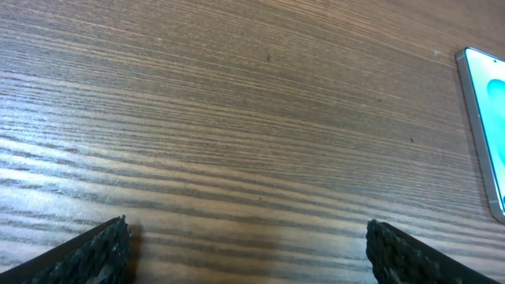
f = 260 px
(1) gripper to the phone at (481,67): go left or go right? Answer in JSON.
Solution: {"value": "right"}
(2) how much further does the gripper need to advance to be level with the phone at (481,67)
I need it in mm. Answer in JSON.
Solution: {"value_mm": 150}
